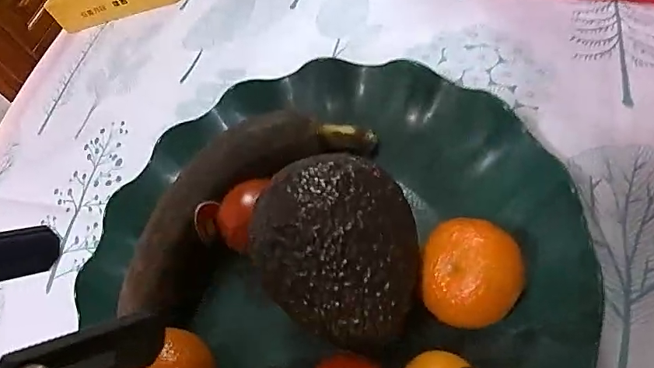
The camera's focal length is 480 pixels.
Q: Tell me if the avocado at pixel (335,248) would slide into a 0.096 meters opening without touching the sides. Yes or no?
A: Yes
